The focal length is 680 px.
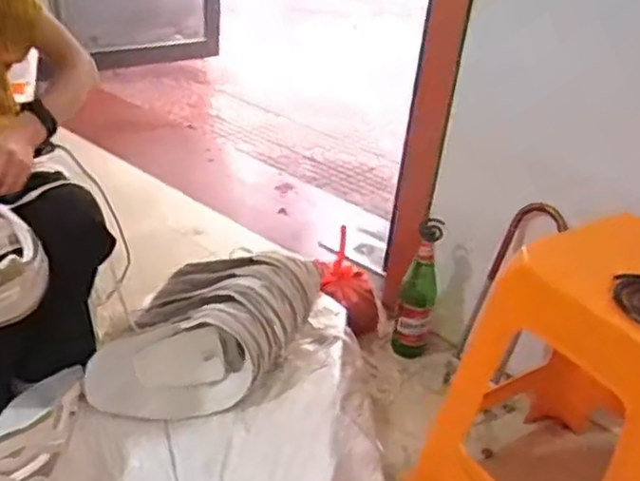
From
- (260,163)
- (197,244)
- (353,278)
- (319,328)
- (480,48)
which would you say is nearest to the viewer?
(319,328)

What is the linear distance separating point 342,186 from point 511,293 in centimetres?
147.0

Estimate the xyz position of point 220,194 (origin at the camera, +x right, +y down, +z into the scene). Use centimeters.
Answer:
(-33.4, -15.5, 227.9)

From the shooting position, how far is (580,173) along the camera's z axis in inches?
74.01

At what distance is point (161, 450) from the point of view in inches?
41.93

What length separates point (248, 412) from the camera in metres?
1.092

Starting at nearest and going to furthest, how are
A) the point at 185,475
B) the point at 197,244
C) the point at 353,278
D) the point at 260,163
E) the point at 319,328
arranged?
the point at 185,475
the point at 319,328
the point at 353,278
the point at 197,244
the point at 260,163

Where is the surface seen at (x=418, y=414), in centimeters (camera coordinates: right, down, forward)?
(19.2, 34.0, 132.4)

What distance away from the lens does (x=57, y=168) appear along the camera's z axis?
1158mm

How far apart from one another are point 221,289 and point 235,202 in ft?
3.700

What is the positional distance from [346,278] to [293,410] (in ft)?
1.461

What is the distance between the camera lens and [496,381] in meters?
1.330

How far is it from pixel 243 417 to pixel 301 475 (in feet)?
0.439

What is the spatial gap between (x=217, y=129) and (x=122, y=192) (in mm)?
1045

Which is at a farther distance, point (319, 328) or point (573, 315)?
point (319, 328)

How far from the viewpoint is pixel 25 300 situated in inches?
34.91

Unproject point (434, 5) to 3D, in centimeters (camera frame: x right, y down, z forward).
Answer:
(21.6, -44.4, 128.1)

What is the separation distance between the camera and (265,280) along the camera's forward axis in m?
1.156

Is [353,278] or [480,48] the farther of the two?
[480,48]

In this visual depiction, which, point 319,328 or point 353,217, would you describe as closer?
point 319,328

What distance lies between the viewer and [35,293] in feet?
3.001

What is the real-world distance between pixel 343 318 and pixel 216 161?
125.9 cm

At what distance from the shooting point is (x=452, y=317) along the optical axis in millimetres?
1387
